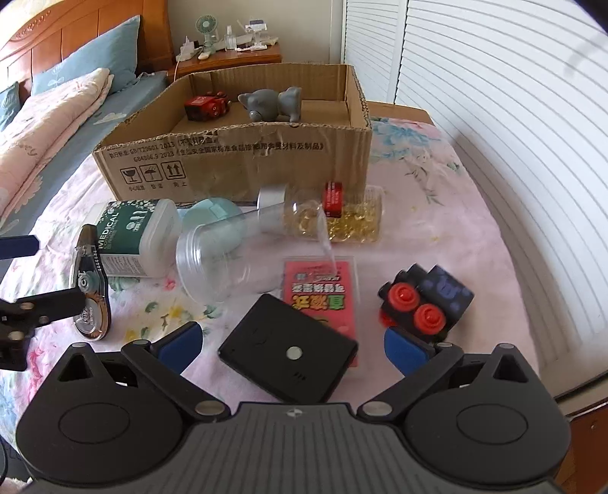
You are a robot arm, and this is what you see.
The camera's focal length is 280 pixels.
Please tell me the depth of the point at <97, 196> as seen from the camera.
It's 286 millimetres away.
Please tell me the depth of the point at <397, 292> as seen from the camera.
It's 161 millimetres away.
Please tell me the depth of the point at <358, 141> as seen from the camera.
It's 190 millimetres away.
